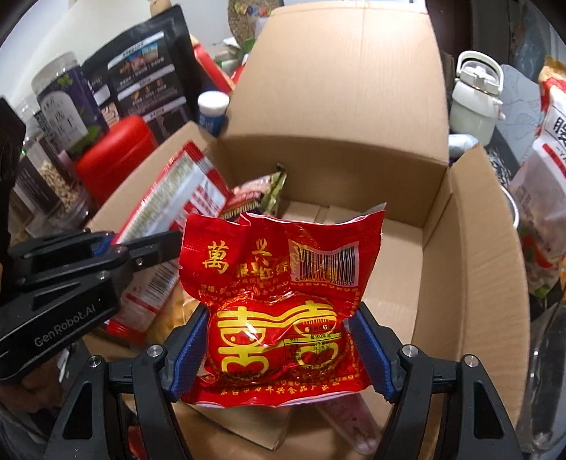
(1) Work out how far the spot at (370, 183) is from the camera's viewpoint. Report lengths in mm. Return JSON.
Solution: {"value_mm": 204}
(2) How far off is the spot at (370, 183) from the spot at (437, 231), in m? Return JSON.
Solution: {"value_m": 0.077}
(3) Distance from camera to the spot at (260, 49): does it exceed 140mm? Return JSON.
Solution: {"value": true}
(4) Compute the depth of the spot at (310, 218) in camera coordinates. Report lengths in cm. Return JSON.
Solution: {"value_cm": 24.5}
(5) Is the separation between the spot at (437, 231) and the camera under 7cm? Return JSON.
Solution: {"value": false}
